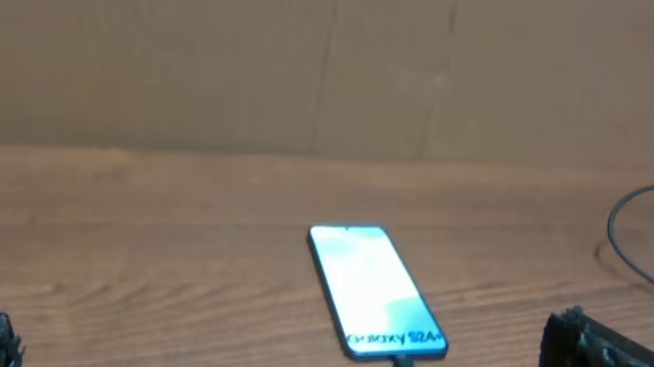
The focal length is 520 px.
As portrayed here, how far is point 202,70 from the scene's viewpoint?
589 mm

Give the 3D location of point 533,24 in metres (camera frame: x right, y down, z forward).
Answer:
(0.251, -0.196, 0.652)

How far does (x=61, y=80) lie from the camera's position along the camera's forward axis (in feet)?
1.84

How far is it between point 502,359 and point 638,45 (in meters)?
0.52

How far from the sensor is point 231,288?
408 millimetres

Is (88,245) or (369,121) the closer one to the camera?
(88,245)

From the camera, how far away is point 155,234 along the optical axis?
0.46m

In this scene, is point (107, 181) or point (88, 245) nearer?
point (88, 245)

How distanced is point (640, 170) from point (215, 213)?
0.61m

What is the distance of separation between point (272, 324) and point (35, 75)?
16.01 inches

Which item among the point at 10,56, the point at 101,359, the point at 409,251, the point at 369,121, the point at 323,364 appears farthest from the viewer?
the point at 369,121

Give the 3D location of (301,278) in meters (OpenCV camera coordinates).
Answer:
(-0.022, 0.079, 0.433)

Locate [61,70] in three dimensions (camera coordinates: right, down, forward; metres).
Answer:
(-0.303, -0.129, 0.555)

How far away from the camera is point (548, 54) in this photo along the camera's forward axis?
0.68 metres

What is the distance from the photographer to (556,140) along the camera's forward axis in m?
0.74

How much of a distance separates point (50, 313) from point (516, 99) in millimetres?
596

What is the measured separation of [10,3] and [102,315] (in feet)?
1.22

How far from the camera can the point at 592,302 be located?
0.47 metres

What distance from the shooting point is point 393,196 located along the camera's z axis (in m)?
0.59

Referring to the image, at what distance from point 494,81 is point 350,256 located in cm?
34.9

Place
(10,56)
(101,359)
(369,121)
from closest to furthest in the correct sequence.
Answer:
(101,359)
(10,56)
(369,121)

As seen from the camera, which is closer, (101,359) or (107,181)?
(101,359)

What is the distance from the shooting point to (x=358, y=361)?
1.191 ft
